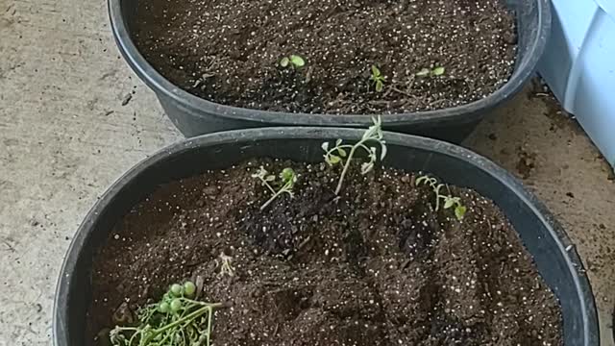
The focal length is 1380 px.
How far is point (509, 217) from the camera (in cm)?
188.0
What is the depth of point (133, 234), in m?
1.858
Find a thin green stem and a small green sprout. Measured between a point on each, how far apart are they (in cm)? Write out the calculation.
Thin green stem: pixel (347, 165), depth ≈ 187.4 cm
Small green sprout: pixel (361, 144), depth ≈ 187.1 cm
Offset in the image plane ≈ 3.5 cm
Depth offset = 187.4 - 187.1 = 0.3 cm
Distance = sqrt(offset in the image plane^2 + depth offset^2) = sqrt(3.5^2 + 0.3^2) = 3.5 cm
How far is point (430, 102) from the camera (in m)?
1.980
